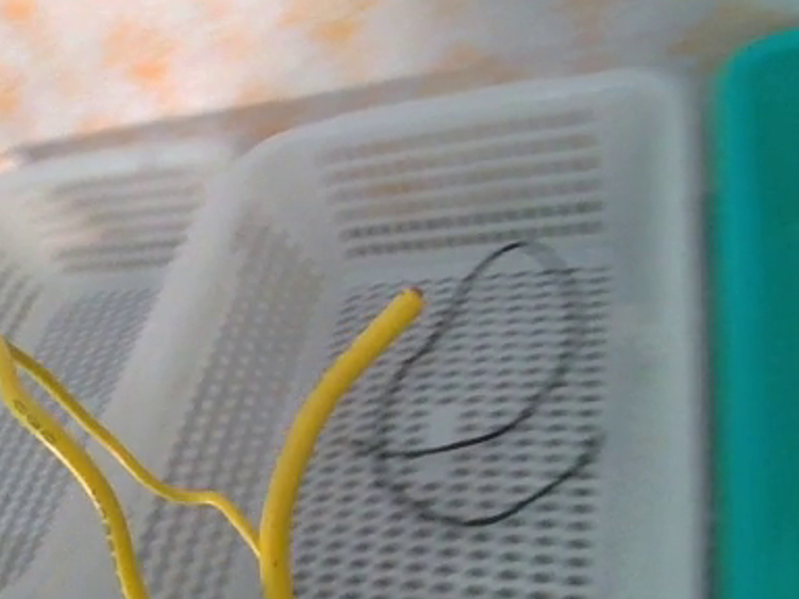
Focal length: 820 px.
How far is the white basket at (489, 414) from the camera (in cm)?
38.0
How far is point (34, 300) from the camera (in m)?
0.675
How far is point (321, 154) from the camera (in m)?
0.513
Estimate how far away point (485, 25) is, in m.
0.458
